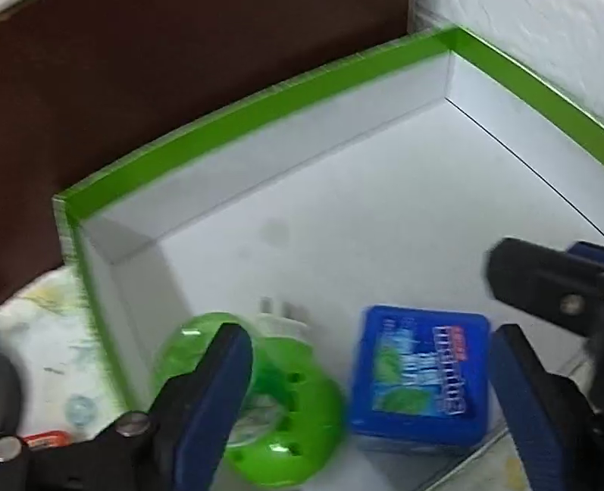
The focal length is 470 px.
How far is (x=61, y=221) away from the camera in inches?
8.32

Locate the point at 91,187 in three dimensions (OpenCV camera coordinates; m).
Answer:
(-0.113, -0.029, 0.228)

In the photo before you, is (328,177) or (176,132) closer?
(176,132)

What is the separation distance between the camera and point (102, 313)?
7.90 inches

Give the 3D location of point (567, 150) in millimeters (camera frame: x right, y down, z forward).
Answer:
(161, -58, 247)

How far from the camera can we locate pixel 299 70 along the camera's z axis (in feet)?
0.87

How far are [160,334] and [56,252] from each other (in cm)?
8.1

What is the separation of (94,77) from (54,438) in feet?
0.59

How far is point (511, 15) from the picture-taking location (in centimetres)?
23.7

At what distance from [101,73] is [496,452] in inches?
10.25

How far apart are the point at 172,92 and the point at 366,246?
13.8 centimetres

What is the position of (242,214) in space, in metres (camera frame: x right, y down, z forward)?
(-0.037, -0.019, 0.287)

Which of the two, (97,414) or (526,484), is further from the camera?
(97,414)

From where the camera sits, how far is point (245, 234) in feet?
0.92

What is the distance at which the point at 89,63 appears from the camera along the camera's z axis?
0.635 ft

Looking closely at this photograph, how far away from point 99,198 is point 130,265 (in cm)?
5.3

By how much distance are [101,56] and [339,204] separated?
164mm

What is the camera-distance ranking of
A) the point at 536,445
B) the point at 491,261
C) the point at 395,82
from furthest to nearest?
the point at 395,82 > the point at 491,261 > the point at 536,445

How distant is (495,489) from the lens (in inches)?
7.10

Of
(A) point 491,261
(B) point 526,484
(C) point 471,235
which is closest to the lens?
(A) point 491,261

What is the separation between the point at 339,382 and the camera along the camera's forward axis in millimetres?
222

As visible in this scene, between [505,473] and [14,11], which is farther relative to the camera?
[505,473]

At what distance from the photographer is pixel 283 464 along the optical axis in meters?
0.17
